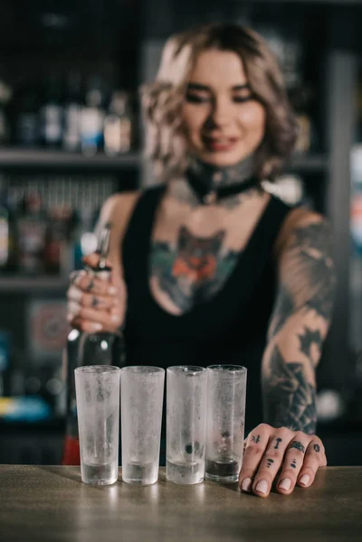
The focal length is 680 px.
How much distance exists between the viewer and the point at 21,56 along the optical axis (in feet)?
9.85

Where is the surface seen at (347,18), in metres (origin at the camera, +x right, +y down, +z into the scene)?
(0.60, -0.92, 2.48)

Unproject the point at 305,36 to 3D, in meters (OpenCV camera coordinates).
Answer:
(0.50, -0.95, 2.77)

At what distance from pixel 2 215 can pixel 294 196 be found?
4.01 feet

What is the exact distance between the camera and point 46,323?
122 inches

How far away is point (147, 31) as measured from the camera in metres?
2.60

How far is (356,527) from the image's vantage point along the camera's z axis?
68cm

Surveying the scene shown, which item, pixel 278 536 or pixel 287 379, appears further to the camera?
pixel 287 379

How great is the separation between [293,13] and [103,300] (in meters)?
1.81

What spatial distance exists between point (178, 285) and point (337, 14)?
1.43 meters

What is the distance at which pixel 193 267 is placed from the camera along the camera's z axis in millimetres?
1562

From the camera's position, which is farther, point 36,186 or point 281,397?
point 36,186

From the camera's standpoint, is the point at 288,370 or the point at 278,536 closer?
the point at 278,536

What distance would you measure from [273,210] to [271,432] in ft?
2.61

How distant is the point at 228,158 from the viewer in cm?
157

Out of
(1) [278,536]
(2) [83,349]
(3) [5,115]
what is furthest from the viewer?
(3) [5,115]

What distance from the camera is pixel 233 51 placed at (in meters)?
1.52

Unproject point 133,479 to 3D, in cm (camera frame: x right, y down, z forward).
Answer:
(-5, 24, 79)

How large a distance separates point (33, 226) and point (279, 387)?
6.23 feet

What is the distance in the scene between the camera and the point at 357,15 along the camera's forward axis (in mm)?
2441

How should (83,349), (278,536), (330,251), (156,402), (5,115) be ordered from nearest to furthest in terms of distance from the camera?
(278,536) < (156,402) < (83,349) < (330,251) < (5,115)

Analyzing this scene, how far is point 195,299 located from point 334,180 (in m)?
1.40

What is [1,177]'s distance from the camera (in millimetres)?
3002
